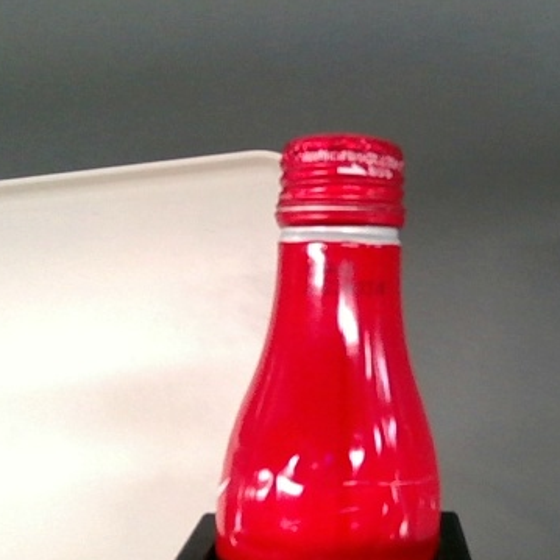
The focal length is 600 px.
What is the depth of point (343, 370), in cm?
12.5
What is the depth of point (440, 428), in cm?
30.2
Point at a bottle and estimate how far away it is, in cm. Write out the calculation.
Position in the image: (329, 479)
Edges: (236, 421), (426, 421)
Size in pixels = 426 - 236 = 190 px
Real size ≈ 4.2 cm
Depth = focal length * real size / size in pixels = 600 * 4.2 / 190 = 13.3 cm
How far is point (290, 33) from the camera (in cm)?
28.8
